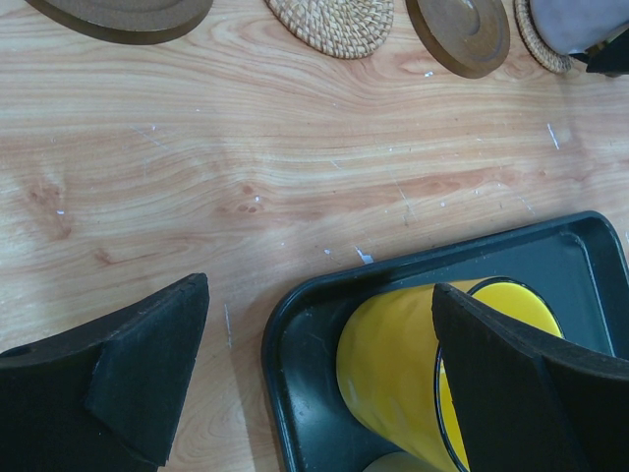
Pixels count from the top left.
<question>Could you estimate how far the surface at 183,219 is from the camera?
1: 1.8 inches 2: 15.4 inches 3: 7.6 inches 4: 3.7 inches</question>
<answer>3: 7.6 inches</answer>
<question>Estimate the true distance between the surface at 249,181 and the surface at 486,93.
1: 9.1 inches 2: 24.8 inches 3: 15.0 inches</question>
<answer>1: 9.1 inches</answer>
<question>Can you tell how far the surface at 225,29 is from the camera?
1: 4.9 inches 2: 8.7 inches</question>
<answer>2: 8.7 inches</answer>
